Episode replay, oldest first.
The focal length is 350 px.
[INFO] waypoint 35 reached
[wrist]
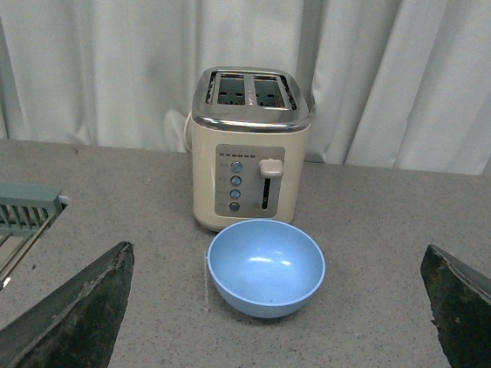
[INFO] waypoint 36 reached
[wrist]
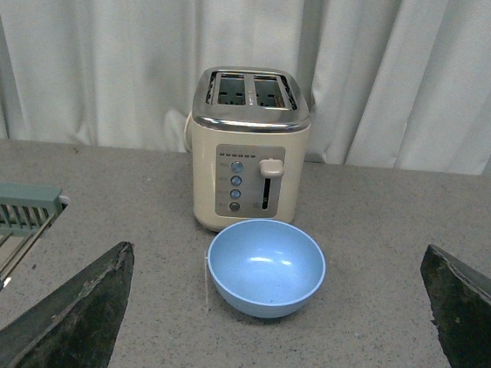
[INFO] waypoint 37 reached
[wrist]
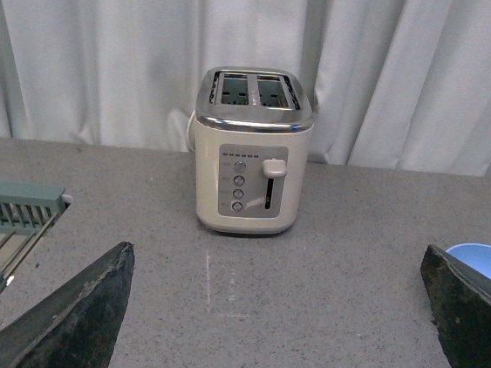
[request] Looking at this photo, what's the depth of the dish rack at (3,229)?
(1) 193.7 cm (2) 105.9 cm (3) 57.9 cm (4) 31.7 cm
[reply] 3
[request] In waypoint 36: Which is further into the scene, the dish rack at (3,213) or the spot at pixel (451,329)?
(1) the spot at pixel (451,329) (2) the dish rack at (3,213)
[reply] 2
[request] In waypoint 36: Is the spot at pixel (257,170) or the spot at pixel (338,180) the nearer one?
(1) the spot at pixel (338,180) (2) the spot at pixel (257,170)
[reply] 2
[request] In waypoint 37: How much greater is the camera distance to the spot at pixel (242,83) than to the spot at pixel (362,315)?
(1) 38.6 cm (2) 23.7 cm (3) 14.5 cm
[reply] 3
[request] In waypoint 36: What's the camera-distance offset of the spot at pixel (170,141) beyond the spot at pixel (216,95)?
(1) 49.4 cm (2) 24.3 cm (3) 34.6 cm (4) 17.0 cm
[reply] 2
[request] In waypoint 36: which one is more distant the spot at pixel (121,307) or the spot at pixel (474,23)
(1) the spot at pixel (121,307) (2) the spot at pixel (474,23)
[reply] 2
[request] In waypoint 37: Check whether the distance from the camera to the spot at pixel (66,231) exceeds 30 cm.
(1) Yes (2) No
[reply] 1
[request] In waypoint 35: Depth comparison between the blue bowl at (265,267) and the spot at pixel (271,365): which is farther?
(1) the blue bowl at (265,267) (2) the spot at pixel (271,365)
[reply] 1
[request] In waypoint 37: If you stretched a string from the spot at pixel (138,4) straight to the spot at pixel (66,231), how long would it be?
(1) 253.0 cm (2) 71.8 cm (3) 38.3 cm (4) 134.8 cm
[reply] 3
